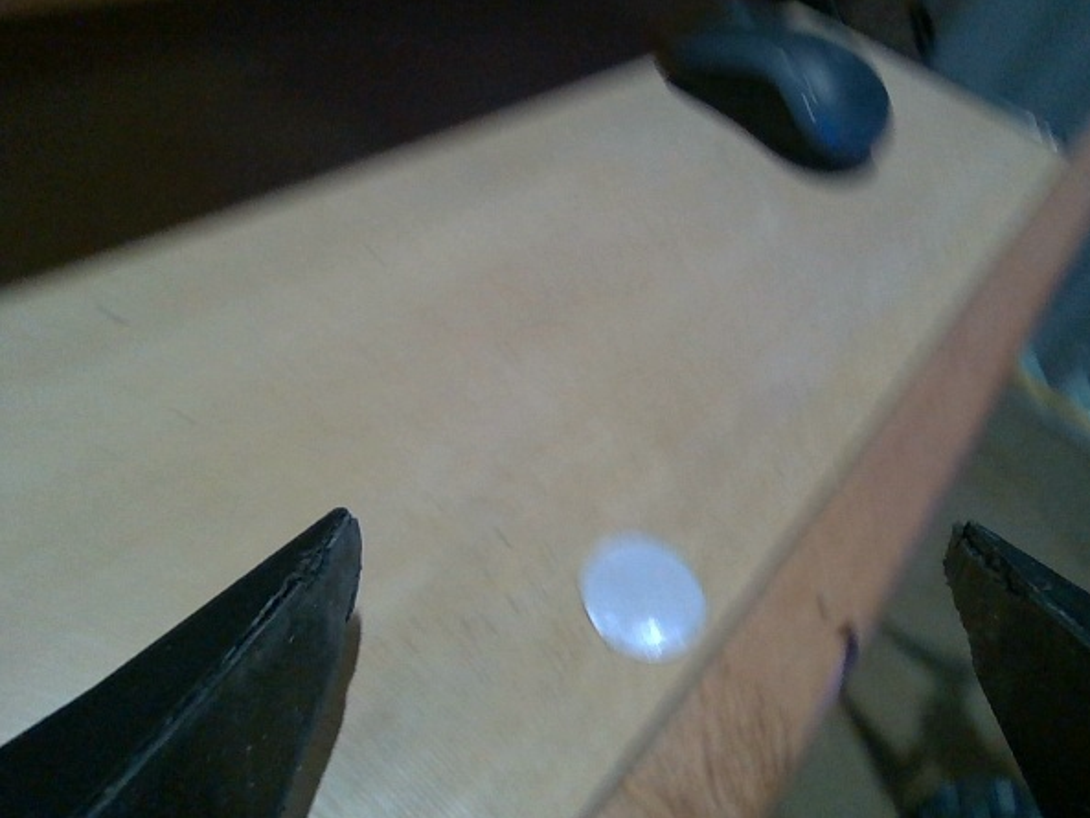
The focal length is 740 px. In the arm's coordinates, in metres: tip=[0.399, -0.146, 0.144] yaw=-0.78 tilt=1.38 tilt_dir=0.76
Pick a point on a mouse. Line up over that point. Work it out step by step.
Mouse: pixel (782, 94)
Spot straight below the gripper: (588, 686)
Offset right in the image ~ 0.070 m
Offset up in the image ~ 0.232 m
Image right, in the arm's axes = (cos(yaw), sin(yaw)) = (cos(-0.78), sin(-0.78)) = (0.711, -0.703)
Image up, in the arm's axes = (-sin(yaw), cos(yaw)) = (0.703, 0.711)
Move = offset right * image right + offset up * image up = 0.070 * (0.711, -0.703) + 0.232 * (0.703, 0.711) = (0.213, 0.116) m
New position = tip + move = (0.399, -0.146) + (0.213, 0.116) = (0.612, -0.030) m
Distance to move = sqrt(0.213**2 + 0.116**2) = 0.243 m
Already lined up (within 0.02 m)? 0.243 >= 0.02, so no
